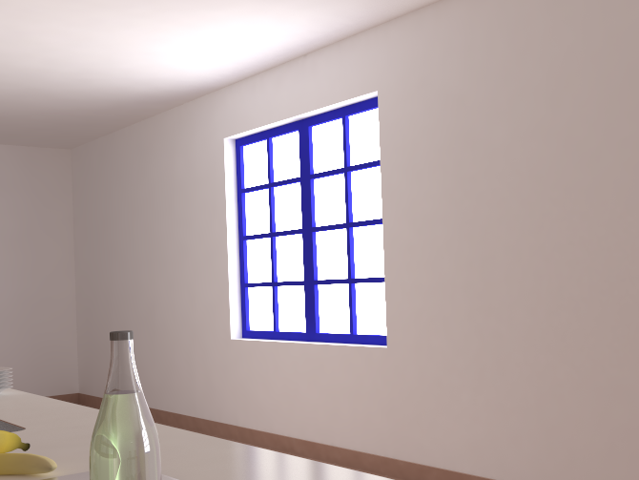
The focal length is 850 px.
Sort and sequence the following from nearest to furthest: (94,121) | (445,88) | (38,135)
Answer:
1. (445,88)
2. (94,121)
3. (38,135)

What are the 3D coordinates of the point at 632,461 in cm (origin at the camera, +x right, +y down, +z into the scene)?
(129, 91, 339)

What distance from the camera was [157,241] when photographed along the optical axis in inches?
275

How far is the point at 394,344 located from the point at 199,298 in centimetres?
223

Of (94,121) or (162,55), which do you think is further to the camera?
(94,121)

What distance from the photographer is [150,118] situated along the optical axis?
7.10 meters

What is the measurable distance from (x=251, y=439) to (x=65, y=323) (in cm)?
334

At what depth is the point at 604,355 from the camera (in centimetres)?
351

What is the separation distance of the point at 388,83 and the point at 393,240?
86 centimetres

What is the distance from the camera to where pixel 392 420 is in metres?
4.62

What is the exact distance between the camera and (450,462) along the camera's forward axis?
14.0 feet

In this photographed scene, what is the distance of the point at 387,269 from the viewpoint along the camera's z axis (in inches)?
184

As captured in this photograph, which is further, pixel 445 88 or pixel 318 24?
pixel 318 24

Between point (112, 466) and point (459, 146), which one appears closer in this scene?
point (112, 466)

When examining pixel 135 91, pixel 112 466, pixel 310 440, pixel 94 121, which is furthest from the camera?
pixel 94 121

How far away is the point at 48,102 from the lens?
646 centimetres

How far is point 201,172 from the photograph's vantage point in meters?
6.39

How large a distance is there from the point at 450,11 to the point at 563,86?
0.85 metres

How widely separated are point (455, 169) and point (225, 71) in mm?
2060

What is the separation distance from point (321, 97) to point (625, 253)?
2.32 metres

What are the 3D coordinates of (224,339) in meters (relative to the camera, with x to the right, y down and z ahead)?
(-0.68, 0.72, 6.12)

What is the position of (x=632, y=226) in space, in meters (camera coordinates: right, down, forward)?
(1.29, -0.06, 3.41)

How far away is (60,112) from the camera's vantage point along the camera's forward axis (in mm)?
6810
